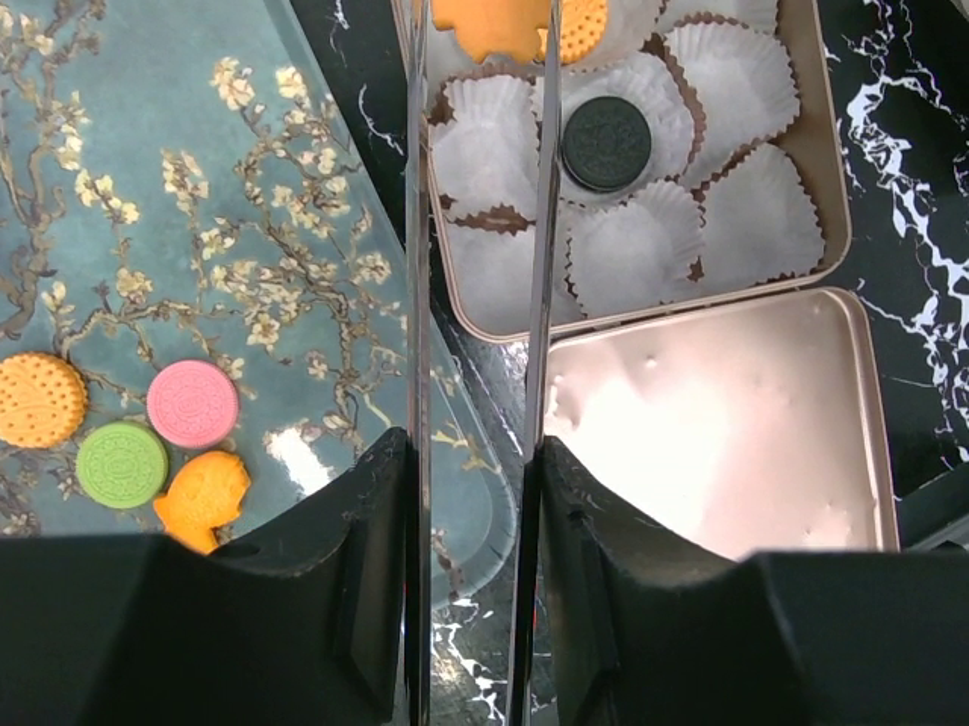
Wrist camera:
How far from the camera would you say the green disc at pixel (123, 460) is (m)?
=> 0.295 meters
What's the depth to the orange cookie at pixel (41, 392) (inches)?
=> 11.3 inches
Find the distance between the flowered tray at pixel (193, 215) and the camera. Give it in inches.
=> 11.7 inches
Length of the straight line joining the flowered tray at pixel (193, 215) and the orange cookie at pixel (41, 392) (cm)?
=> 11.4 centimeters
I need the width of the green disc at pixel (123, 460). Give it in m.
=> 0.045 meters
